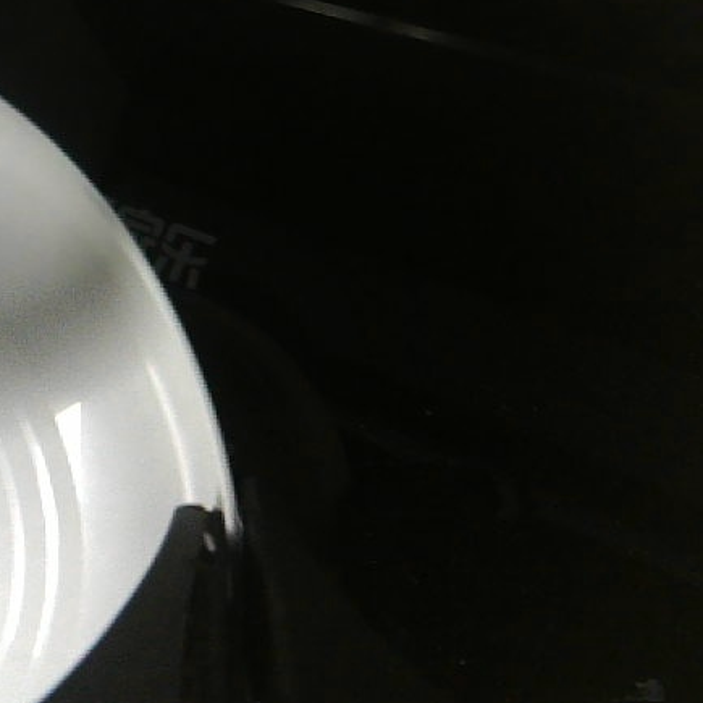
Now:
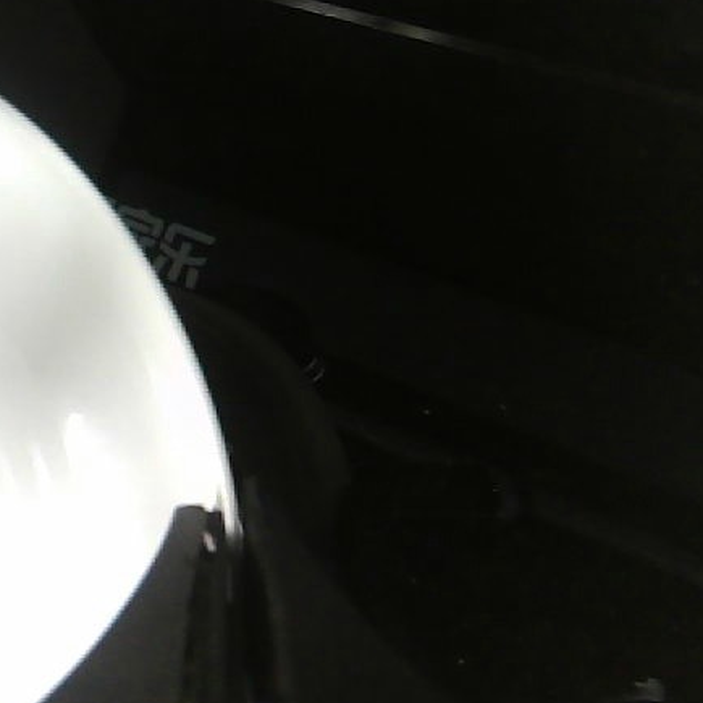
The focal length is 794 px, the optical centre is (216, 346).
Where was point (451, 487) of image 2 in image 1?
[452, 488]
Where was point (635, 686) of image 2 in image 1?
[635, 686]
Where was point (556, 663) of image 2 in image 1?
[557, 663]
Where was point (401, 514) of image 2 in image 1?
[402, 515]
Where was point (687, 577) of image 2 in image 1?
[687, 578]
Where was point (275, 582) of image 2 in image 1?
on the gripper
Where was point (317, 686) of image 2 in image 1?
on the gripper
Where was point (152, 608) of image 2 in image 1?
on the gripper
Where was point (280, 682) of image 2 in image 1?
on the gripper
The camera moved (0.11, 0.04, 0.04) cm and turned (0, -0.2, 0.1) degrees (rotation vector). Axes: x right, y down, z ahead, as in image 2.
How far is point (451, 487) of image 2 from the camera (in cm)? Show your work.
In image 1: (452, 488)
Lens distortion: small
Without the rotation = (452, 488) rotated by (0, 0.2, -0.1) degrees = (455, 488)
Parallax in x = 455 - 451 = 4 px, too small to triangulate
Depth by eye ≈ 18.6 cm
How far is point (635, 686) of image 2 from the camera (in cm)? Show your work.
In image 1: (635, 686)
Lens distortion: small
Without the rotation = (635, 686) rotated by (0, 0.2, -0.1) degrees = (639, 686)
Parallax in x = 639 - 635 = 4 px, too small to triangulate
Depth by eye ≈ 17.0 cm
